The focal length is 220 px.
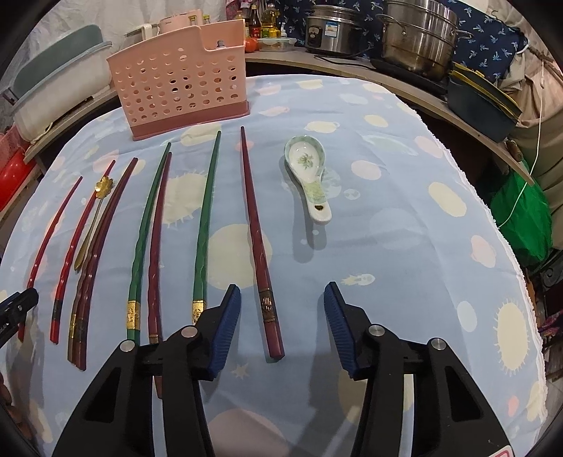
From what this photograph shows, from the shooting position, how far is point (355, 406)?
8.4 centimetres

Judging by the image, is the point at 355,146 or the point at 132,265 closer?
the point at 132,265

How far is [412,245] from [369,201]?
0.167 ft

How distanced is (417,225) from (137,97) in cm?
35.4

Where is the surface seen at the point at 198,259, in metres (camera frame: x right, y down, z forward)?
(-0.056, 0.015, 0.138)

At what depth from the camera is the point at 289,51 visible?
2.341ft

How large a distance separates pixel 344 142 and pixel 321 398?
233mm

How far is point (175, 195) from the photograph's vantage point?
0.18m

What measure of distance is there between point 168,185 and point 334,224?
0.16 metres

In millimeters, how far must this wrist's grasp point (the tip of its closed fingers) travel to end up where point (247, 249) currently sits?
41

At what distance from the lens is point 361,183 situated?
179 millimetres

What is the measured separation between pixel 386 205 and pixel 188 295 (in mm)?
162

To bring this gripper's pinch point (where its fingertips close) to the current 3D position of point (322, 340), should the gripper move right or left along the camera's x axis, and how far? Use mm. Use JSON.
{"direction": "right", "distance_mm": 20}

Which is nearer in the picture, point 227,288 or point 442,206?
point 227,288

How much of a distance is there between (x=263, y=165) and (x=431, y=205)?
16.2 cm

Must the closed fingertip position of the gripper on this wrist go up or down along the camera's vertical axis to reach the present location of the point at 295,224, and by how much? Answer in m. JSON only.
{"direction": "up", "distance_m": 0.045}

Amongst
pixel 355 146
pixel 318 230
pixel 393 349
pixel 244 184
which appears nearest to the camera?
pixel 393 349

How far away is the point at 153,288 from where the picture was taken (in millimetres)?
125

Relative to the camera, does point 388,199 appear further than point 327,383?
Yes

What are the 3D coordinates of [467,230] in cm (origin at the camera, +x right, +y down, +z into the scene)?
(17.0, -0.6, 14.8)

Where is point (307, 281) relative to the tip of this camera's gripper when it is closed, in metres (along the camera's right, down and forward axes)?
(0.013, -0.009, 0.001)

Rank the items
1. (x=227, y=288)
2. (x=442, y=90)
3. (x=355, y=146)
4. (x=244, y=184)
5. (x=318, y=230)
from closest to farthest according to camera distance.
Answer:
(x=227, y=288) < (x=318, y=230) < (x=244, y=184) < (x=355, y=146) < (x=442, y=90)

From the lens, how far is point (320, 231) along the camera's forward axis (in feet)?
0.50

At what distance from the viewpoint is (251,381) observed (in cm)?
9.6

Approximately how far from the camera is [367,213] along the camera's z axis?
0.16 meters

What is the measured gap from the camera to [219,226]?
156 millimetres

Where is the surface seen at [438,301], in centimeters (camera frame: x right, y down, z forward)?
(10.3, 4.3, 11.4)
